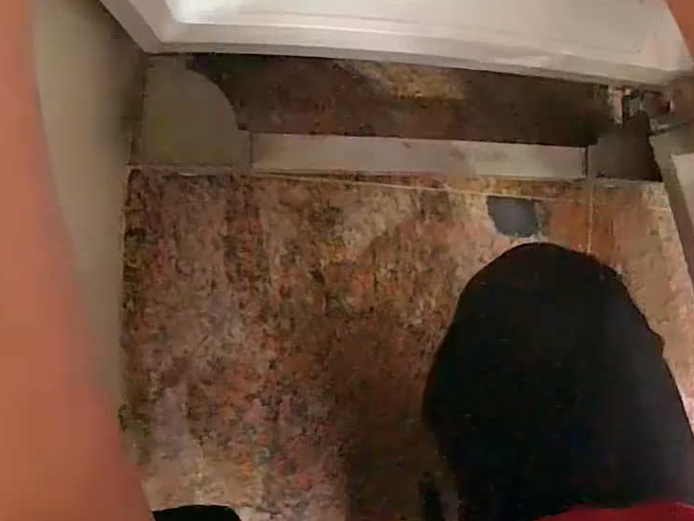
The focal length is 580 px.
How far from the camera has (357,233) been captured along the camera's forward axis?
2.077 feet

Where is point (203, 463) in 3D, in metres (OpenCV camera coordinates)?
(-0.180, 0.241, 0.658)

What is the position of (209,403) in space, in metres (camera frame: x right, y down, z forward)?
(-0.165, 0.165, 0.651)

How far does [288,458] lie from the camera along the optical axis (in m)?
0.659

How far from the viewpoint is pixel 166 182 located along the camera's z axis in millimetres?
614

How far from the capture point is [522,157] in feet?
1.796

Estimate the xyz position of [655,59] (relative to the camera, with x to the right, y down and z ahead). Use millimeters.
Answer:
(264, -175, 433)

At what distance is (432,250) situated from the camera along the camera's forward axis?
2.099ft

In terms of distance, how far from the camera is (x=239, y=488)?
66.3 cm

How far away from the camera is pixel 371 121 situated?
65.0 cm

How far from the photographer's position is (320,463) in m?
0.659

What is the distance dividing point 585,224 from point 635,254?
82 mm

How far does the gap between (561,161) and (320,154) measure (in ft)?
0.789

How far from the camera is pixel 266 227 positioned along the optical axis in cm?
62.7
